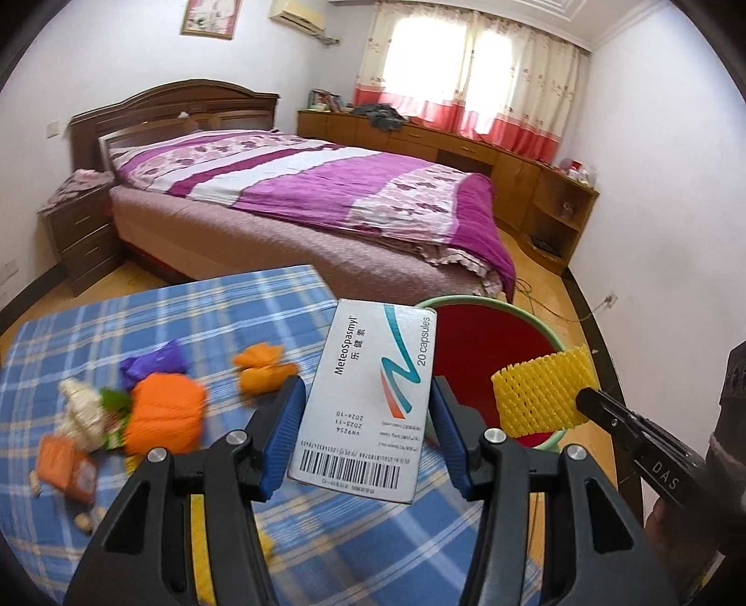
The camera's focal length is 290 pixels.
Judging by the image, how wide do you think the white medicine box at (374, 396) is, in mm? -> Maybe 48 mm.
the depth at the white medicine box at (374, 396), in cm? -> Around 11.0 cm.
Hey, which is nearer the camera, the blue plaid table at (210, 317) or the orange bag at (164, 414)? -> The orange bag is nearer the lens.
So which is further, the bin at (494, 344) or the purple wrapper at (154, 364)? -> Looks like the bin.
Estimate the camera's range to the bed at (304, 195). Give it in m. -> Roughly 0.853 m from the viewpoint.
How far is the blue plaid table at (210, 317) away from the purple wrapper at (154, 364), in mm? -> 109 mm
